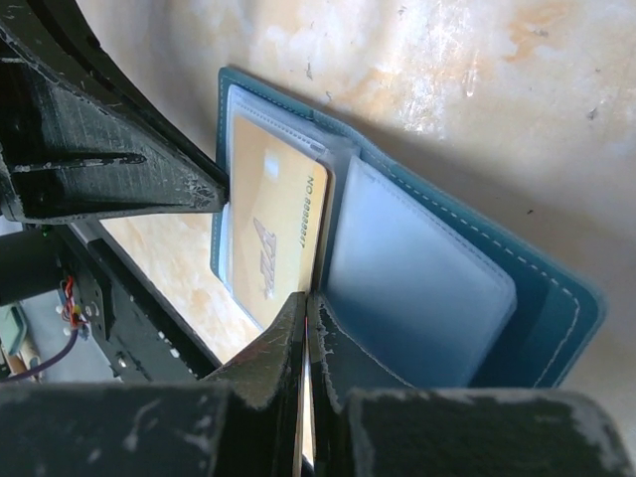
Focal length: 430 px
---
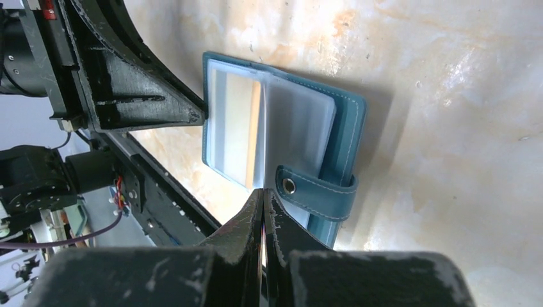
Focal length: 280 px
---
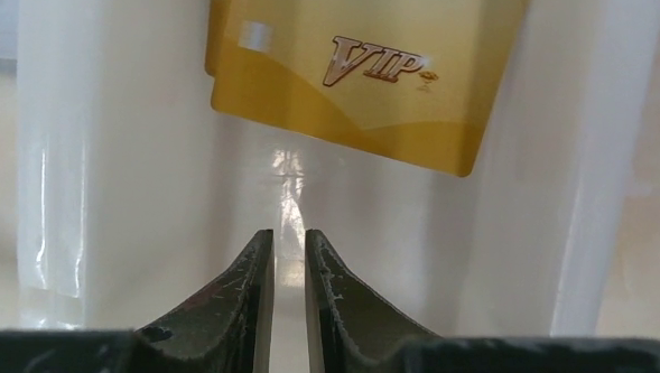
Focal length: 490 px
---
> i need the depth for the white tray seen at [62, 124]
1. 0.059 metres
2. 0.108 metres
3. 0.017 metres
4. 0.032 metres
2. 0.108 metres
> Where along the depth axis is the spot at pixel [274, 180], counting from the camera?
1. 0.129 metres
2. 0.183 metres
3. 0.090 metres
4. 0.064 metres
2. 0.183 metres
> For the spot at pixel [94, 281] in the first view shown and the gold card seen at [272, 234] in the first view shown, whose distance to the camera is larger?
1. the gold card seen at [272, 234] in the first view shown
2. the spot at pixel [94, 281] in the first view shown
2. the spot at pixel [94, 281] in the first view shown
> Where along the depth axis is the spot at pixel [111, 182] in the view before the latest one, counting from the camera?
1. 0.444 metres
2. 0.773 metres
1. 0.444 metres
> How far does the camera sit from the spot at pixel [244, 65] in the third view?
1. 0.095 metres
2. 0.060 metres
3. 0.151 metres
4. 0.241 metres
3. 0.151 metres
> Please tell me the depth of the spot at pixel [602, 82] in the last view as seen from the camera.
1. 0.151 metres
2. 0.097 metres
2. 0.097 metres
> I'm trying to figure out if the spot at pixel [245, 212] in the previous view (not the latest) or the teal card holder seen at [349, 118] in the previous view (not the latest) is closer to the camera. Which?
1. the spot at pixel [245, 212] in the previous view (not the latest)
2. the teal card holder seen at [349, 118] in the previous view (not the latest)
1. the spot at pixel [245, 212] in the previous view (not the latest)
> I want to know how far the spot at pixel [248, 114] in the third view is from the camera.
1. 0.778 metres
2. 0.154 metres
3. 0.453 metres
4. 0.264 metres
2. 0.154 metres
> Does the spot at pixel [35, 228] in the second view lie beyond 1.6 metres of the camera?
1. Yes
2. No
2. No
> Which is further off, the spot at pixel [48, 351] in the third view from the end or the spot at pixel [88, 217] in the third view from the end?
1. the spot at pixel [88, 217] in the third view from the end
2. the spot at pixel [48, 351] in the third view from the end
2. the spot at pixel [48, 351] in the third view from the end
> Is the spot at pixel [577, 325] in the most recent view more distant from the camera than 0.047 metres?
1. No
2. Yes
2. Yes
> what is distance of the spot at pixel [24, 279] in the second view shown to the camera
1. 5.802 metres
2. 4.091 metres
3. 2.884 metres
3. 2.884 metres
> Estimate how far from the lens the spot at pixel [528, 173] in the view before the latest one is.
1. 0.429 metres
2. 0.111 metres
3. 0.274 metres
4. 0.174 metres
2. 0.111 metres
